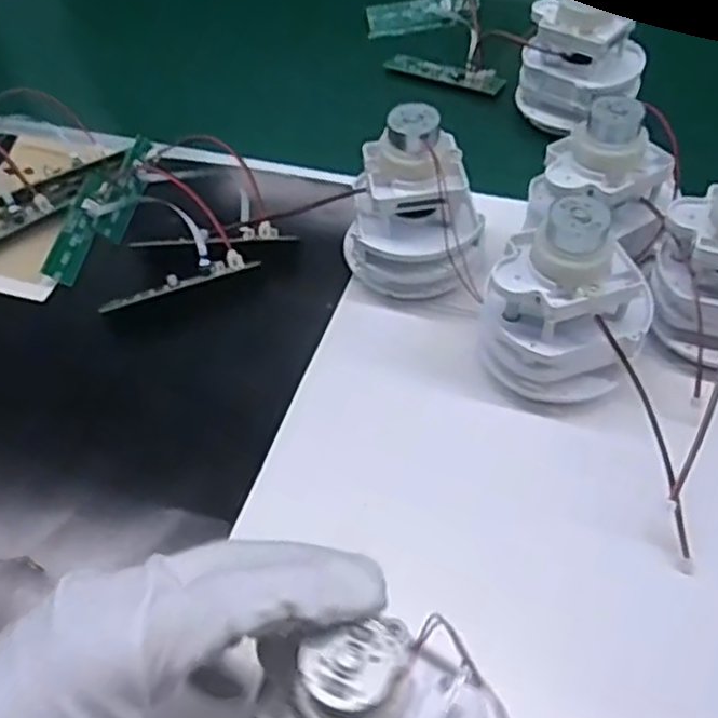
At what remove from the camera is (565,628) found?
35.3cm

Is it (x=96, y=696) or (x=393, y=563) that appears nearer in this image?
(x=96, y=696)

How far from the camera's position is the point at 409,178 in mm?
354

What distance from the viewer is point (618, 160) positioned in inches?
13.61

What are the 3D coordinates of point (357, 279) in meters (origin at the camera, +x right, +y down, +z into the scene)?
(-0.001, -0.041, 0.396)

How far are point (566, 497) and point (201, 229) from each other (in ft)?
0.755

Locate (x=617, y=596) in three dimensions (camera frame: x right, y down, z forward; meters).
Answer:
(0.118, 0.108, 0.349)

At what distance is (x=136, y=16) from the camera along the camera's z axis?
3.715 feet

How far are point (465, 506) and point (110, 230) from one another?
9.77 inches

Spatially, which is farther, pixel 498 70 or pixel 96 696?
pixel 498 70

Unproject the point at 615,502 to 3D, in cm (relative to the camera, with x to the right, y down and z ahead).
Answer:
(12.0, 6.7, 35.9)

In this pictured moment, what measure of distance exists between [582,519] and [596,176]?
159 millimetres

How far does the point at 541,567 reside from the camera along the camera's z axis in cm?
36.3

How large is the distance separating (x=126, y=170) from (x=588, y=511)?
324 mm

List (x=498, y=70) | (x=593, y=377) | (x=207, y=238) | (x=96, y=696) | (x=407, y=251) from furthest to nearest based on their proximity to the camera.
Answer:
(x=498, y=70)
(x=207, y=238)
(x=407, y=251)
(x=593, y=377)
(x=96, y=696)

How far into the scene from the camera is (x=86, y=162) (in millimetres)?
470

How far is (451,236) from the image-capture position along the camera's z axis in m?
0.357

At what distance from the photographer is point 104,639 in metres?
0.185

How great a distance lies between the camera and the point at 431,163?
349 mm

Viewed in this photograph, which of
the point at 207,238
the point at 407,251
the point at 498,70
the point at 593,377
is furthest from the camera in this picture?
the point at 498,70

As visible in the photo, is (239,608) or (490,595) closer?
(239,608)

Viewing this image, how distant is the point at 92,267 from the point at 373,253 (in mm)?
164

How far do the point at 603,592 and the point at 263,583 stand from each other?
21.3 centimetres
